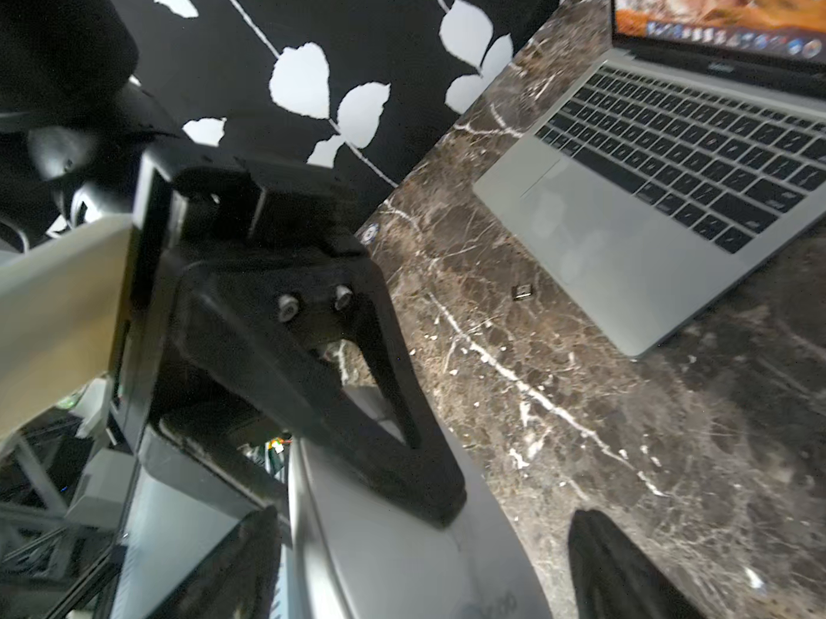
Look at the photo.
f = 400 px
**If the silver laptop at (x=684, y=181) moves right, does it get farther from the gripper?**
Yes

**If the robot picked up the silver laptop at (x=684, y=181), would it need to carry it left or right to reach the white wireless mouse at (x=409, y=585)?**
left

**Is the silver laptop at (x=684, y=181) farther from or closer to the camera than the white wireless mouse at (x=409, y=585)? State which.**
farther

**Compared with the silver laptop at (x=684, y=181), is the white wireless mouse at (x=409, y=585) down or up in the picture?**
down

